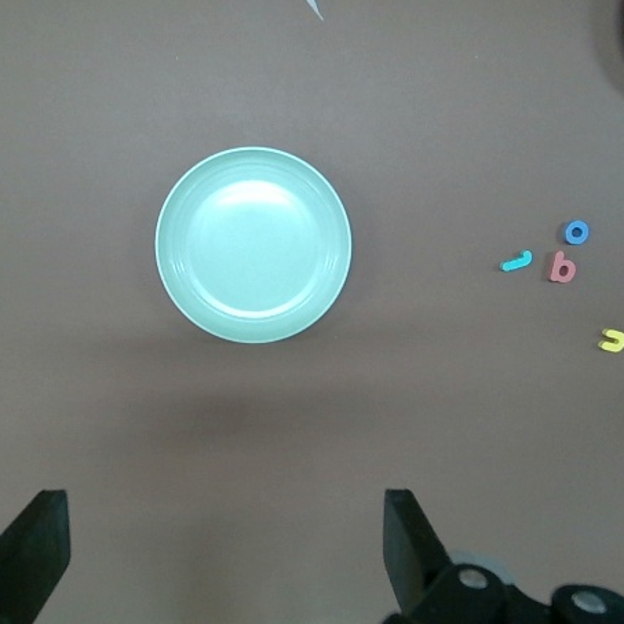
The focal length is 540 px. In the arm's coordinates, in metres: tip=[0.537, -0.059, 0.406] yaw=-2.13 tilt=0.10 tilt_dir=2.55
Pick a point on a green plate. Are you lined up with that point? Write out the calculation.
Green plate: pixel (254, 244)
Spot straight below the gripper: (253, 286)
Error right in the picture ≈ 0.002 m
Error up in the picture ≈ 0.044 m
Picture right, in the arm's axes = (cos(yaw), sin(yaw)) = (cos(-2.13), sin(-2.13)) = (-0.531, -0.848)
Picture up, in the arm's axes = (-sin(yaw), cos(yaw)) = (0.848, -0.531)
Move = error right * picture right + error up * picture up = 0.002 * (-0.531, -0.848) + 0.044 * (0.848, -0.531) = (0.036, -0.025) m
New position = tip + move = (0.537, -0.059) + (0.036, -0.025) = (0.573, -0.084) m
Length of the move = sqrt(0.036^2 + (-0.025)^2) = 0.044 m
Lined up (within 0.02 m)? 0.044 >= 0.02, so no
